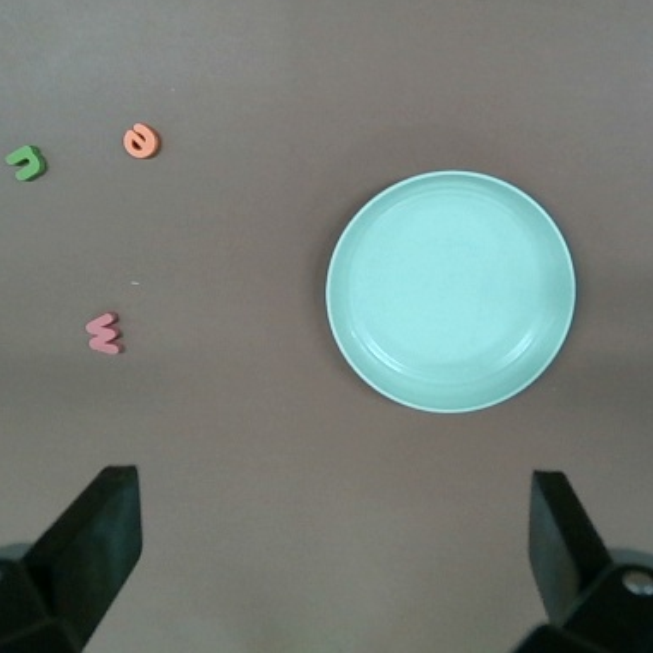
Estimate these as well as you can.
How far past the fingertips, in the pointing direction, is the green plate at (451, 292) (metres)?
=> 0.384
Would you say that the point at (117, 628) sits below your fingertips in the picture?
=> yes
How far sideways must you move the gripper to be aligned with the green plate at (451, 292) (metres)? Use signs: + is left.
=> -0.070
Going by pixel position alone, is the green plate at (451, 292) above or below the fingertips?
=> above
